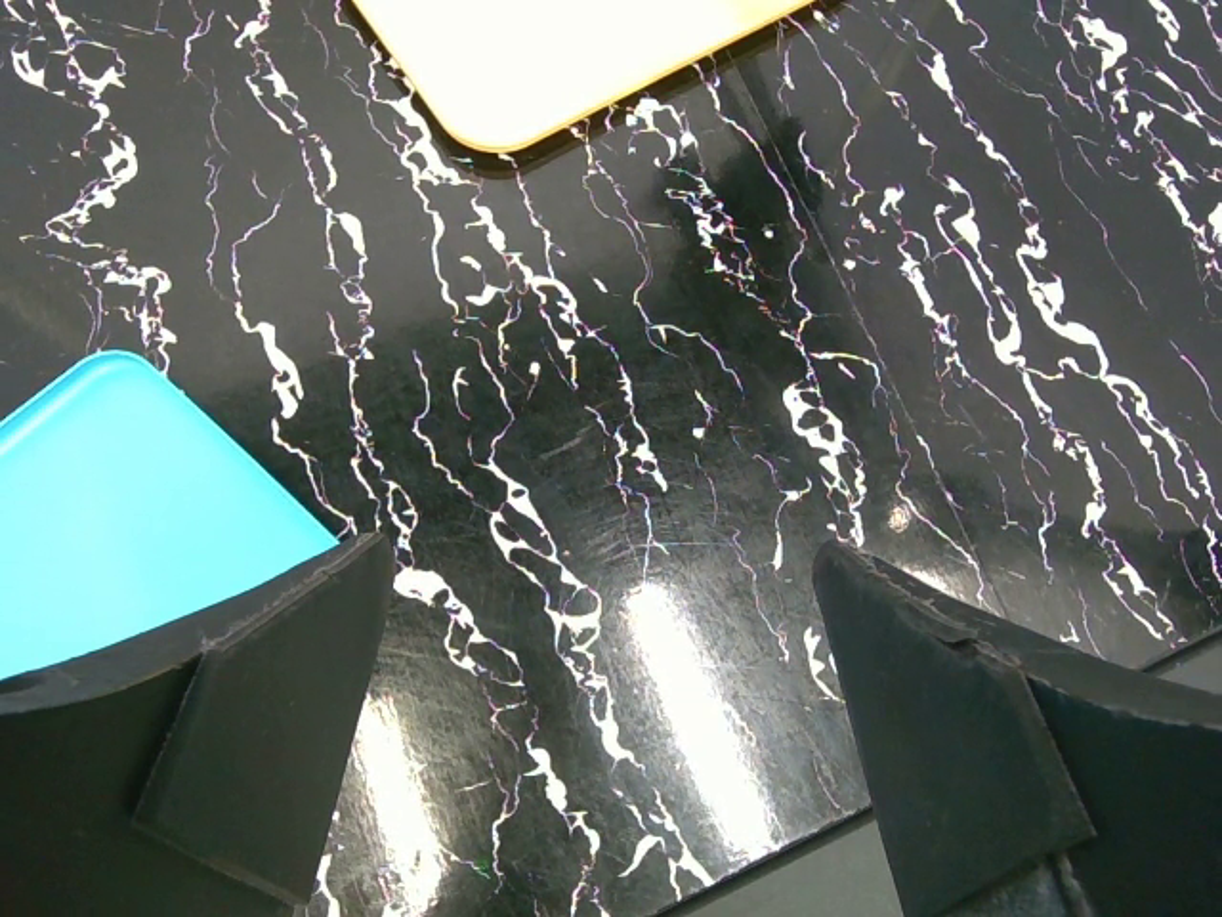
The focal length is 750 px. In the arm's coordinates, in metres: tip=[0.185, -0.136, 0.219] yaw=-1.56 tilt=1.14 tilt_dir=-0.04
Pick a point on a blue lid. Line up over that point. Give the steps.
Blue lid: pixel (142, 516)
Going straight down, the gripper lands at: (558, 626)
Error right in the image ≈ -0.193 m
Error up in the image ≈ 0.045 m
Image right, in the arm's axes = (cos(yaw), sin(yaw)) = (cos(-1.56), sin(-1.56)) = (0.011, -1.000)
Image up, in the arm's axes = (-sin(yaw), cos(yaw)) = (1.000, 0.011)
Move = error right × image right + error up × image up = -0.193 × (0.011, -1.000) + 0.045 × (1.000, 0.011) = (0.043, 0.193) m
New position = tip + move = (0.185, -0.136) + (0.043, 0.193) = (0.228, 0.057) m
Length of the move = √(0.043² + 0.193²) = 0.198 m
Lined up before moving (within 0.02 m)? 0.198 ≥ 0.02, so no
